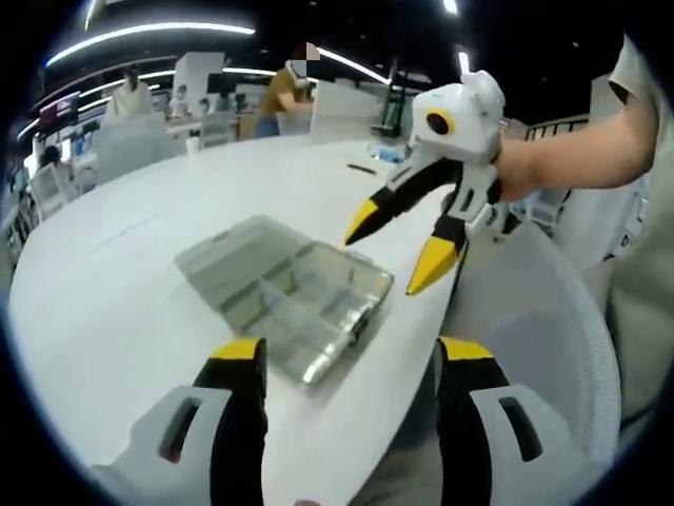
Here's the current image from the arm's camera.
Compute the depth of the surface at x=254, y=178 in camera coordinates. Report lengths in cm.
59.3 centimeters

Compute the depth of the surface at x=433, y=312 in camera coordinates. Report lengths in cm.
27.9 centimeters

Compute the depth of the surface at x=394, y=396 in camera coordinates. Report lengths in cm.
17.9 centimeters

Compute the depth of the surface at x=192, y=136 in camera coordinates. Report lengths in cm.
202.1 centimeters

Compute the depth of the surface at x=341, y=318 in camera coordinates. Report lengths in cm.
24.9 centimeters

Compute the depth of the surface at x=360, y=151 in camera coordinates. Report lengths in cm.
114.6 centimeters

